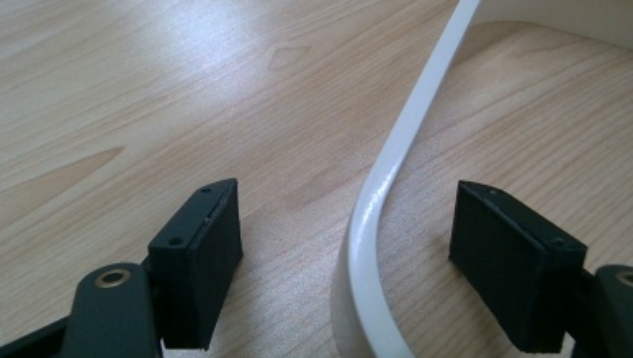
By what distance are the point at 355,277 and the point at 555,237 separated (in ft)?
0.124

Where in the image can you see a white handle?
[401,138]

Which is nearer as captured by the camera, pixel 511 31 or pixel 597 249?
pixel 597 249

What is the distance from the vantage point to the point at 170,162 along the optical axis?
0.122 m

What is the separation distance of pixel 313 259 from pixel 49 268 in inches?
3.05

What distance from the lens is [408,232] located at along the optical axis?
0.359ft

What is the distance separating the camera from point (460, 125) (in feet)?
0.431

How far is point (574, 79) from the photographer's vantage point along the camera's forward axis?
14.4 centimetres

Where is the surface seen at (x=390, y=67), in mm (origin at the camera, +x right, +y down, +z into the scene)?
(30, -46, 147)

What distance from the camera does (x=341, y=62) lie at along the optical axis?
14.8cm

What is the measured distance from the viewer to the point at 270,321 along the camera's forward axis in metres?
0.096

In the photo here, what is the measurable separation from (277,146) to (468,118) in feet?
0.236

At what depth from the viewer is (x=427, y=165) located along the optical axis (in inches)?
4.81

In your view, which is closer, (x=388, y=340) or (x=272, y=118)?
(x=388, y=340)

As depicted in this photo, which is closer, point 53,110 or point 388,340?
point 388,340

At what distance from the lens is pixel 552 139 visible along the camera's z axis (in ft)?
0.420

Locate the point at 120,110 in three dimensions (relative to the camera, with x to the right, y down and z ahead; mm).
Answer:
(-74, -26, 134)

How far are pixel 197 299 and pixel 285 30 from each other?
0.422ft
